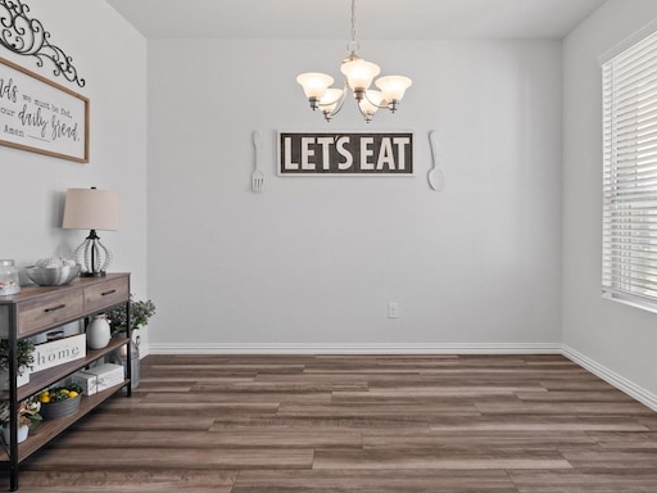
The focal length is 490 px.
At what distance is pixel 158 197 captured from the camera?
413cm

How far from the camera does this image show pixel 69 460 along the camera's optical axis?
7.72 feet

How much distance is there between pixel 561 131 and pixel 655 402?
2.21 m

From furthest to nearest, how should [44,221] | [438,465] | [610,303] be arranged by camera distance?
[610,303], [44,221], [438,465]

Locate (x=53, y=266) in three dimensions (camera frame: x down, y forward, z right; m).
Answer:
(0.10, 2.48, -1.37)

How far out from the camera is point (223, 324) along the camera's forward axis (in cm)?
417

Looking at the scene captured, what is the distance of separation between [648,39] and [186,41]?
11.1 feet

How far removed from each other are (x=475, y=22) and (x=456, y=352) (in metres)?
2.64

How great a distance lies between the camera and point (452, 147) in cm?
406

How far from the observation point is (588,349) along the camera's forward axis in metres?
3.66

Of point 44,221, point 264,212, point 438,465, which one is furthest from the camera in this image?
point 264,212

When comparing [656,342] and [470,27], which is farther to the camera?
[470,27]

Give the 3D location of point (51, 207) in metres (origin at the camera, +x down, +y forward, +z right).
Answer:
(-0.23, 2.84, -1.58)

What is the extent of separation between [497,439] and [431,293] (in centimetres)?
172

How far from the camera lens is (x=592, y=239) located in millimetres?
3571

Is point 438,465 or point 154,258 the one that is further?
point 154,258

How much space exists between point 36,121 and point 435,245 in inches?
116

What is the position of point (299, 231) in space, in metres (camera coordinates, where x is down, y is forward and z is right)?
(-0.13, 4.12, -0.24)

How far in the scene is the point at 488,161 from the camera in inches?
159

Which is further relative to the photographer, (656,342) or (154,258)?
(154,258)

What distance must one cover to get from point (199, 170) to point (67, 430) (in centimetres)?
219

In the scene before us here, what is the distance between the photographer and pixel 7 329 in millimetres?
2057

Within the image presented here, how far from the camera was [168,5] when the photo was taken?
136 inches
